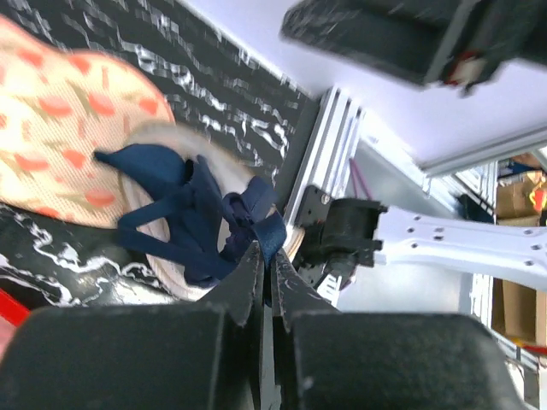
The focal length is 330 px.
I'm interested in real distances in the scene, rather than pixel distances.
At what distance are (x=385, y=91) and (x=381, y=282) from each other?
35.0cm

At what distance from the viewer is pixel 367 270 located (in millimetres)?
592

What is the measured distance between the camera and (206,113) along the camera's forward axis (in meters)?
0.48

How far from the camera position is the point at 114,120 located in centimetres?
38.6

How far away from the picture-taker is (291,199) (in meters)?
0.54

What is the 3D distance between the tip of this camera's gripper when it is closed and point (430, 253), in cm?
28.1

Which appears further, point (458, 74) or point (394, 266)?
point (394, 266)

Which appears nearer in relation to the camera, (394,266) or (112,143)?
(112,143)

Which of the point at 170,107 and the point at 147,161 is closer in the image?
the point at 147,161

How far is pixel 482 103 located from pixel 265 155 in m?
0.38

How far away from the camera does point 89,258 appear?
1.204 ft

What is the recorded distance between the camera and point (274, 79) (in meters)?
0.57

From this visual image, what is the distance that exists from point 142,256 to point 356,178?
0.40 metres

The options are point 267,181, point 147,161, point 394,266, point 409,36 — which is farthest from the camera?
point 394,266

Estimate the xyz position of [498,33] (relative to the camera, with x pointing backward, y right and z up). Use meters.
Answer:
(-0.134, 0.091, 0.071)

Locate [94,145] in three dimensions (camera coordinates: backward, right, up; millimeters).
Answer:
(-373, -203, 71)

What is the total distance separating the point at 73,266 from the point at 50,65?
216 mm

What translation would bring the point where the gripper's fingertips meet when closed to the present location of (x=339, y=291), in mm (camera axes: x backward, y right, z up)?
(-396, 108, -118)

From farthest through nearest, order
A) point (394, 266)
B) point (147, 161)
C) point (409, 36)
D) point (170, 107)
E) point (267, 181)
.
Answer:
point (394, 266) > point (267, 181) > point (170, 107) > point (147, 161) > point (409, 36)

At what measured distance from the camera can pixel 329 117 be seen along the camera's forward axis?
0.62 m

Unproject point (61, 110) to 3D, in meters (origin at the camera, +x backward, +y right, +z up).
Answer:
(-0.352, -0.228, 0.104)

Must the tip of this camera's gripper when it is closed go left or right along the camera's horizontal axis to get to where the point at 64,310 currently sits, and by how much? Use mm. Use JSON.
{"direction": "left", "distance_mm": 20}

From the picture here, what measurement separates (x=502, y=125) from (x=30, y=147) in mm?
705

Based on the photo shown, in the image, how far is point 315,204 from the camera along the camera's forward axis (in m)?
0.54

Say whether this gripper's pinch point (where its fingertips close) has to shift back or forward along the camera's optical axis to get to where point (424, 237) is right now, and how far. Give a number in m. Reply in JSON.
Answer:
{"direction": "forward", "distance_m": 0.226}

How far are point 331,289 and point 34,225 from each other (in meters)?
0.41

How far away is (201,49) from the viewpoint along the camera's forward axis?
0.50 metres
